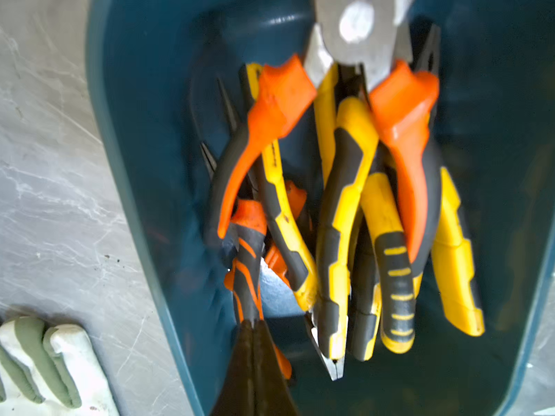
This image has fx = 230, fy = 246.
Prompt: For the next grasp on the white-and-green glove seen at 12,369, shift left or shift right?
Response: Left

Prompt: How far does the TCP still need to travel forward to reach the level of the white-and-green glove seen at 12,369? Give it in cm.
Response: Roughly 5.2 centimetres

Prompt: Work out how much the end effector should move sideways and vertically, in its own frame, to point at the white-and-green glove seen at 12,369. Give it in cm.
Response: 19.8 centimetres to the left, then 11.6 centimetres down

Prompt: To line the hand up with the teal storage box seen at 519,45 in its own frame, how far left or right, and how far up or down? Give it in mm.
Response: 103 millimetres to the right, then 98 millimetres up

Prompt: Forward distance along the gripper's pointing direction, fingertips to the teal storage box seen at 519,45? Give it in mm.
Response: Roughly 42 millimetres

